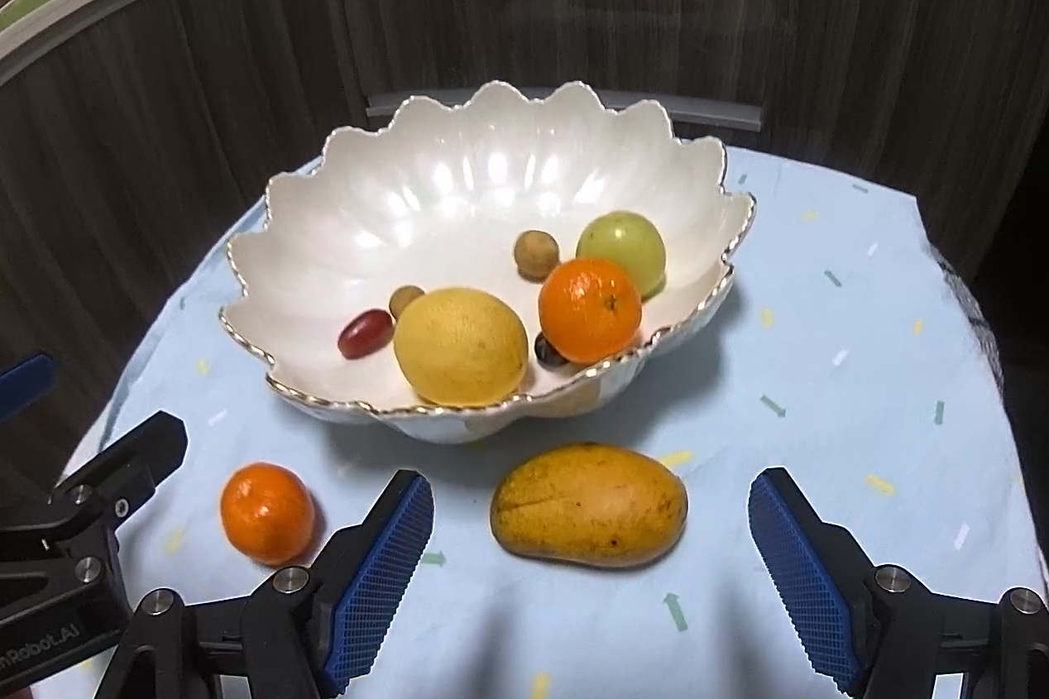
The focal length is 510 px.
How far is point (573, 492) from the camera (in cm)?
17.9
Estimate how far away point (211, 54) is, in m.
0.599
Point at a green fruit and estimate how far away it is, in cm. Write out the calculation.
Position in the image: (621, 236)
Opposite edges: (590, 223), (664, 271)
Apparent span = sqrt((664 - 590)**2 + (271 - 223)**2) = 88 px
Real span ~ 4.6 cm
Depth = focal length * real span / apparent span = 510 * 4.6 / 88 = 26.7 cm
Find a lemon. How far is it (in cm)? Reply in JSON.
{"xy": [460, 345], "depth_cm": 19.8}
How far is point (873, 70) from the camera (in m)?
0.512
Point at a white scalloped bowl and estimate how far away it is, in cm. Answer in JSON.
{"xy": [428, 199], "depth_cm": 34.0}
